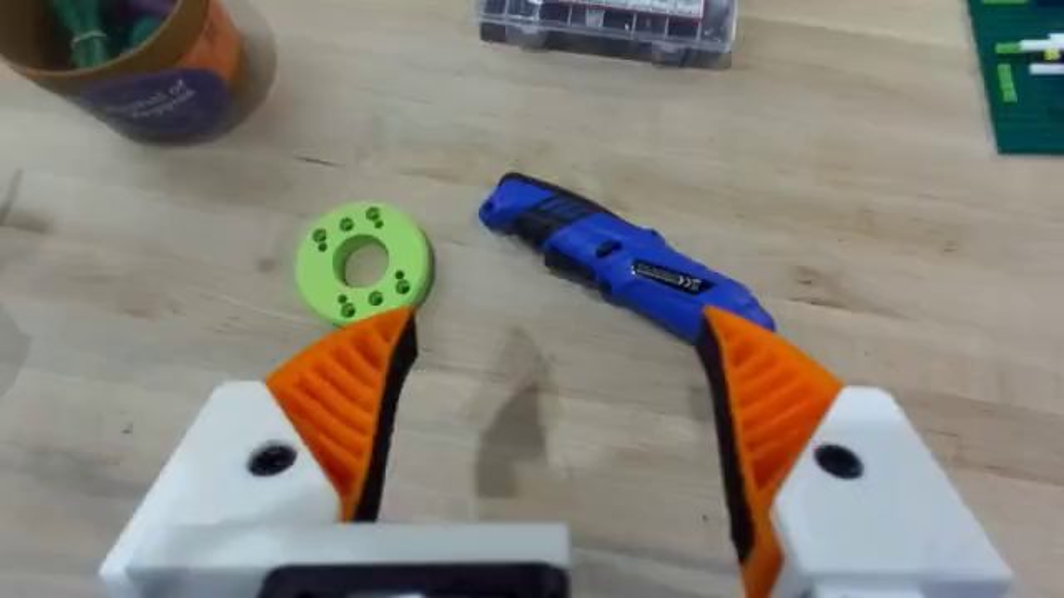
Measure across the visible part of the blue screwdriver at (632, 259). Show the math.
Real size ≈ 5.3 cm
Edge pixels: (609, 301), (649, 230)
Size in pixels = √((649 − 609)² + (301 − 230)²) = 81 px
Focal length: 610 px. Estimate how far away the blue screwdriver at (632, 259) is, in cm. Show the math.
Depth = focal length × real size ÷ size in pixels = 610 × 5.3 ÷ 81 = 39.9 cm
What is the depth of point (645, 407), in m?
0.414
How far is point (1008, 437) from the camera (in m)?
0.406
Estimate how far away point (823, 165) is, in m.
0.431
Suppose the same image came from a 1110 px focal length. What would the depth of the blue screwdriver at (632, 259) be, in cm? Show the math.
Depth = focal length × real size ÷ size in pixels = 1110 × 5.3 ÷ 81 = 72.6 cm
